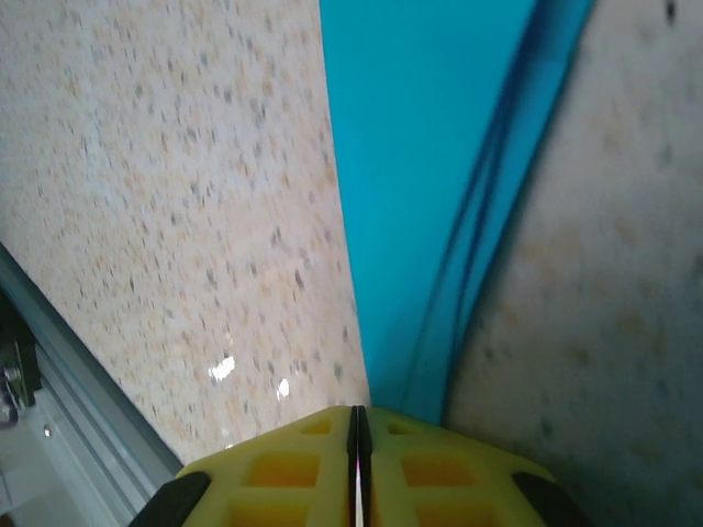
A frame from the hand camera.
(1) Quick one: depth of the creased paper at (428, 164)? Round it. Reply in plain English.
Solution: About 7 centimetres.
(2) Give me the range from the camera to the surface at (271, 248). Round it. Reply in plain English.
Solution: 10 centimetres.
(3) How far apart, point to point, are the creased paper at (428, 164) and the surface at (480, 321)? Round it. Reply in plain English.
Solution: Best guess: 3 centimetres.
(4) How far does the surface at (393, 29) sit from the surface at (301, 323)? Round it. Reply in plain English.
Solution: It comes to 6 centimetres.
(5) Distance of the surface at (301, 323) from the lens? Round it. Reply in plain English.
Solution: It's roughly 10 centimetres from the lens.
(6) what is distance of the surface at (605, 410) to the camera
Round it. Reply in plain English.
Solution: 6 centimetres, roughly.
